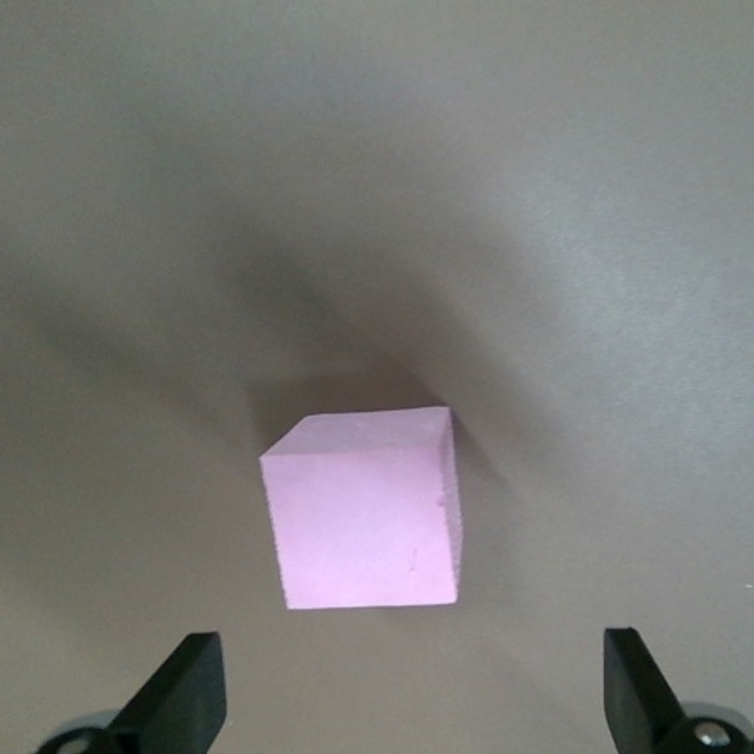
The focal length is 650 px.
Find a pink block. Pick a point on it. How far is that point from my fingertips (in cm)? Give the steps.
Where the fingertips would meet: at (415, 638), depth ~ 16.4 cm
Pink block: at (362, 482), depth ~ 22.3 cm
Forward = object depth - fingertip depth = 22.3 - 16.4 = 5.9 cm
Right of the fingertips ~ -2.2 cm
Down from the fingertips ~ -3.2 cm
Distance = sqrt(forward**2 + right**2 + down**2) = sqrt(5.9**2 + (-2.2)**2 + (-3.2)**2) = 7.1 cm
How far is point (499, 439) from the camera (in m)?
0.276
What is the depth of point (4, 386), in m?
0.283
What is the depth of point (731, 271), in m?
0.254
